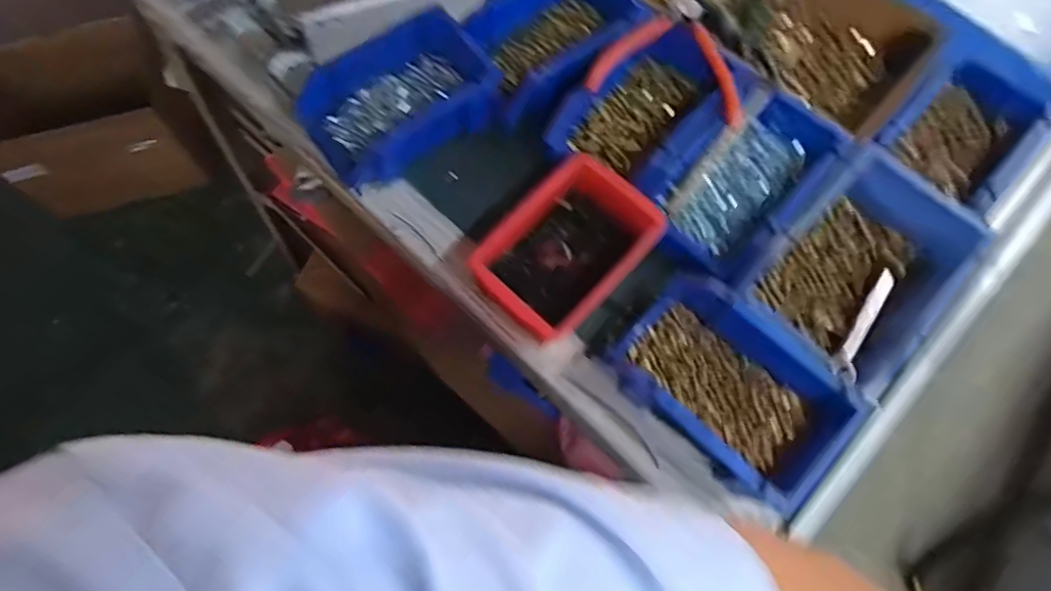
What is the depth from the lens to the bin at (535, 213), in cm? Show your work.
Edge pixels: (626, 180), (504, 312)
True span parallel to the image plane ≈ 15.4 cm
Apparent span = √((626 - 504)² + (312 - 180)²) = 180 px
Focal length ≈ 600 px
Depth = focal length × true span / apparent span = 600 × 15.4 / 180 = 51.3 cm
